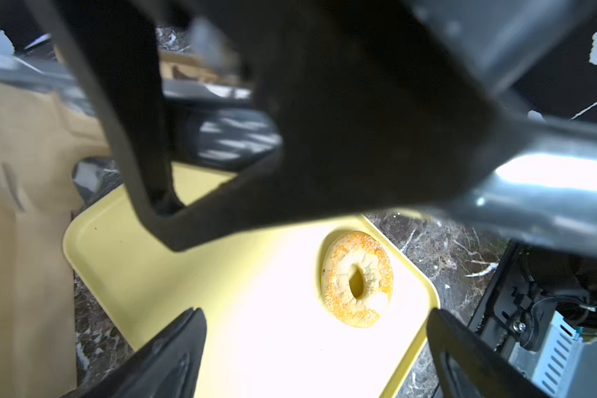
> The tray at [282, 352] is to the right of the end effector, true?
Nope
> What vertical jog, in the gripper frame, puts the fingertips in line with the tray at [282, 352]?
Down: 18.1 cm
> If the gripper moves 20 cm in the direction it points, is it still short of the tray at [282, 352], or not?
Nope
